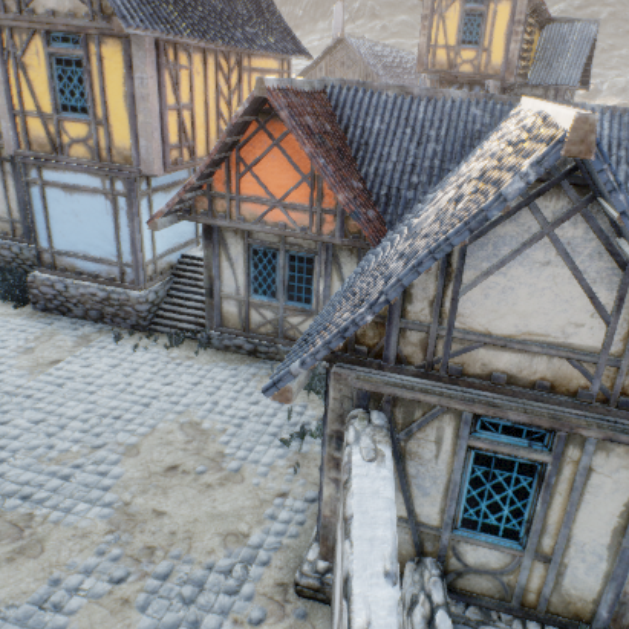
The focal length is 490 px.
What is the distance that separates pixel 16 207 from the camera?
15423 mm

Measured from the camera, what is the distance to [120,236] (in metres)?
12.6

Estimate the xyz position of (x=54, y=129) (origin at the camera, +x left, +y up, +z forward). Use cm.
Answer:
(598, 440, 1206)

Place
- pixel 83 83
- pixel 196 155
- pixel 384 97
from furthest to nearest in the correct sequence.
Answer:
pixel 196 155, pixel 83 83, pixel 384 97

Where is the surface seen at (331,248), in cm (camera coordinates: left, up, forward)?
(-42, 146, 1056)

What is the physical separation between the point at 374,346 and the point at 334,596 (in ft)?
9.08

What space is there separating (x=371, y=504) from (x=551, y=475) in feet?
7.22

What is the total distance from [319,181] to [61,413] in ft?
21.9

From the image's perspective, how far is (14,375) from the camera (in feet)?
38.0

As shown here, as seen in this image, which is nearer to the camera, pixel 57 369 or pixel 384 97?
pixel 384 97

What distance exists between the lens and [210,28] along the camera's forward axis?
39.1 feet

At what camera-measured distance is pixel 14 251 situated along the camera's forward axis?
15883 mm

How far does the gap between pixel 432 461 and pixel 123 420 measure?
22.0ft

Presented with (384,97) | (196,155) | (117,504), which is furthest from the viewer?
(196,155)

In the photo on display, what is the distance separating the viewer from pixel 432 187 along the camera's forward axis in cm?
980

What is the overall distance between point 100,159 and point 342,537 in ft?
34.7

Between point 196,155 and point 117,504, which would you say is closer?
point 117,504

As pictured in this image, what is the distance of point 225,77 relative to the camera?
43.7 ft

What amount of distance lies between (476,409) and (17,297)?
13229 mm

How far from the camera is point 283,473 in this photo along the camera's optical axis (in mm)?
9038

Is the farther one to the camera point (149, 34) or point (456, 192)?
point (149, 34)

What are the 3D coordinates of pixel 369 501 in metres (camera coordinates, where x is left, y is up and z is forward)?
(-0.54, -1.68, 4.64)

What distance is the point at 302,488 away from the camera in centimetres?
873
